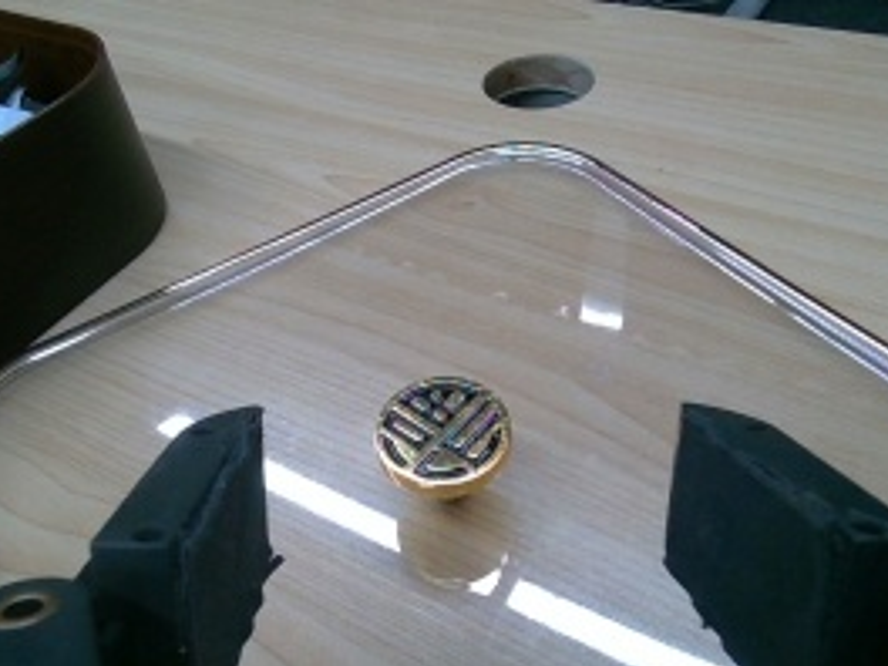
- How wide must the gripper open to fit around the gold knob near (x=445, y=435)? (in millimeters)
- About 32 millimeters.
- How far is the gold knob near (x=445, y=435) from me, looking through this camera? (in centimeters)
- Around 17.5 centimeters.
